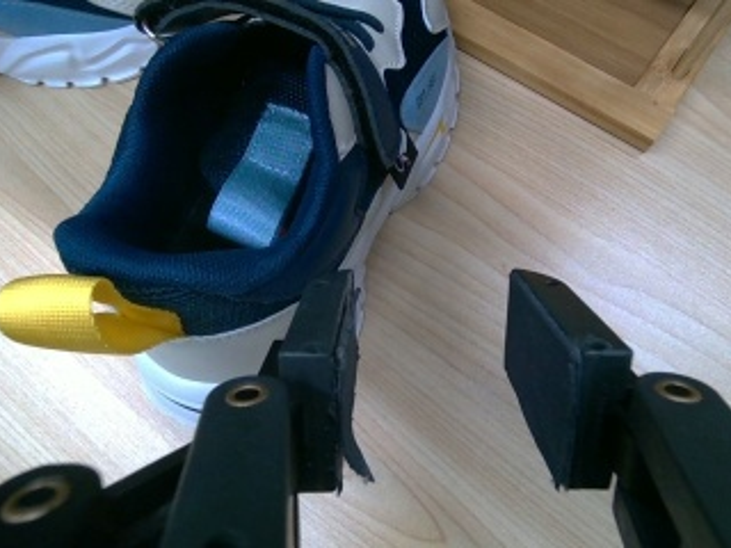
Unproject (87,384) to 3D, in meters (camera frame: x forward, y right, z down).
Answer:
(0.212, -0.115, 0.046)

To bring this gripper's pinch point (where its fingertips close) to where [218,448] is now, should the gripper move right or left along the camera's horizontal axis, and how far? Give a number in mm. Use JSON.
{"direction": "left", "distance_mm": 32}

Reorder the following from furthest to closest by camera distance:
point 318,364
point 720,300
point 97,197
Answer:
point 720,300, point 97,197, point 318,364

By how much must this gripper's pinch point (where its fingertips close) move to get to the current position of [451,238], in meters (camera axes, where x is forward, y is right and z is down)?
(0.105, 0.023, -0.022)

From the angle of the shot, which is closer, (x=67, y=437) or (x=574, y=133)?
(x=67, y=437)

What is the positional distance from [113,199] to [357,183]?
68 millimetres

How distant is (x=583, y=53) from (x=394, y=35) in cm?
10.7

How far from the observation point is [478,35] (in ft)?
0.775

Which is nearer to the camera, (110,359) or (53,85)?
(110,359)

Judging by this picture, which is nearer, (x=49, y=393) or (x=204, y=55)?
(x=204, y=55)

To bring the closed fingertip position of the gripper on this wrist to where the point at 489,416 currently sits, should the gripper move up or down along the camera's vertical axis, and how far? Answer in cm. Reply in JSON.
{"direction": "down", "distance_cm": 5.0}

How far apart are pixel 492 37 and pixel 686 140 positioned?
10.3cm

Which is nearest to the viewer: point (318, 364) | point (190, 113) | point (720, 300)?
point (318, 364)

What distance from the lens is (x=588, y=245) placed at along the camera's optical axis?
0.210 metres

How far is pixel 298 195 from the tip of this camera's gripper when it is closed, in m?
0.073

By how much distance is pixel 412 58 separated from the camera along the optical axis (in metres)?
0.189

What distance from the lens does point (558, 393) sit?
0.077m

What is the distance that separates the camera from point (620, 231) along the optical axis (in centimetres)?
21.1

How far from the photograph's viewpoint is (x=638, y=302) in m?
0.201

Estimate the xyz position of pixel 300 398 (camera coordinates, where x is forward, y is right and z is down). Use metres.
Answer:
(0.075, -0.010, 0.019)

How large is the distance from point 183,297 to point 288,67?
0.110m

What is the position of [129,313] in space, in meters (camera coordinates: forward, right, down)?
(0.109, -0.051, 0.009)

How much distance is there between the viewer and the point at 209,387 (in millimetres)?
162

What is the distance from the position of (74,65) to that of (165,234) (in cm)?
16.6

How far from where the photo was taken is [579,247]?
21.0 cm

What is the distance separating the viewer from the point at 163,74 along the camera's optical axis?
14.5cm
